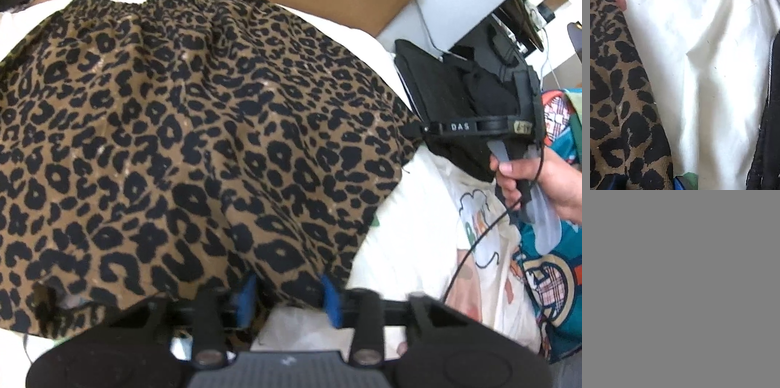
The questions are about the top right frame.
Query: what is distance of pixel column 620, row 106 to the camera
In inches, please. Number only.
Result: 7.2
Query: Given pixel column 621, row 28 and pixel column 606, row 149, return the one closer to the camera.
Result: pixel column 606, row 149
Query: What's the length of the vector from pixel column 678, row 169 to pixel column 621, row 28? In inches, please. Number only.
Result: 5.4
